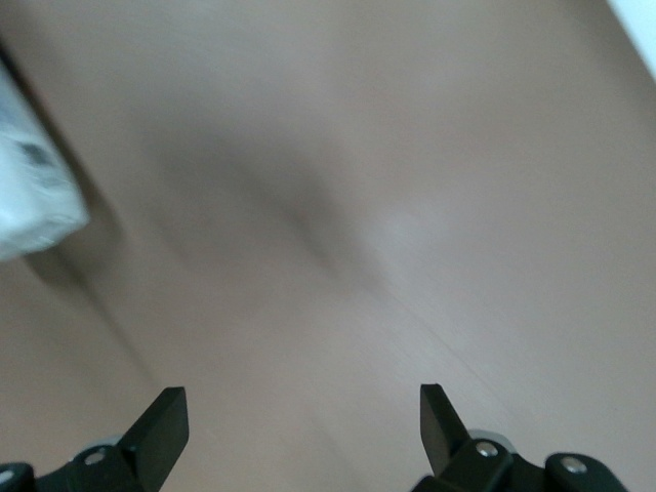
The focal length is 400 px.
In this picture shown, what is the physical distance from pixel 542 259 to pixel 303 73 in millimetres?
214

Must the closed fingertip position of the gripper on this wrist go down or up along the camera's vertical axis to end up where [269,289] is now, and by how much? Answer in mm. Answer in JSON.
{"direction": "up", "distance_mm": 30}

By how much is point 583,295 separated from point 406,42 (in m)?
0.219

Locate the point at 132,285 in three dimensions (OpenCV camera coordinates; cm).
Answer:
(-14.3, 2.7, 28.5)

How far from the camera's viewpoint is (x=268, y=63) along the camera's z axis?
27.3 centimetres

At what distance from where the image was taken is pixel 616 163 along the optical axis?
27.5 cm

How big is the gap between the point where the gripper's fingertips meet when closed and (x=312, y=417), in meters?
0.144

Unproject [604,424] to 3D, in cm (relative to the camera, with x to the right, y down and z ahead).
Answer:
(20.2, 13.1, 29.0)

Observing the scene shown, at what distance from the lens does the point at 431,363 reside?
11.33 inches

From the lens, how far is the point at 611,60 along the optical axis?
270 mm

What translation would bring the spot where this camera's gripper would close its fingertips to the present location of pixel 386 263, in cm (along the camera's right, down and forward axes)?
(5.1, -4.8, 11.9)

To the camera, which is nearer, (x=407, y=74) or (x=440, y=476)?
(x=440, y=476)

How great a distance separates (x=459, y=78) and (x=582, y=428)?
0.270m

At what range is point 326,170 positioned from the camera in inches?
10.96

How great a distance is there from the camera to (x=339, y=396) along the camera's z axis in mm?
290

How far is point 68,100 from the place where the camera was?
0.275 metres

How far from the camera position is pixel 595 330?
285 millimetres

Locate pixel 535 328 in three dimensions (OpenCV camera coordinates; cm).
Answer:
(14.8, 5.9, 28.5)

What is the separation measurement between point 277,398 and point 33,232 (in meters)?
0.191

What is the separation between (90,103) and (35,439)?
0.823ft

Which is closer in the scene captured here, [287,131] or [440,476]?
[440,476]

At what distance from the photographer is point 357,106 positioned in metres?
0.275

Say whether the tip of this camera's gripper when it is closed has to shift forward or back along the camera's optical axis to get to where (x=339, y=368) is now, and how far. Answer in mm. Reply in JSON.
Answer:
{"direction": "forward", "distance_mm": 125}

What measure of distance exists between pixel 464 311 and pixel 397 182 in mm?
104
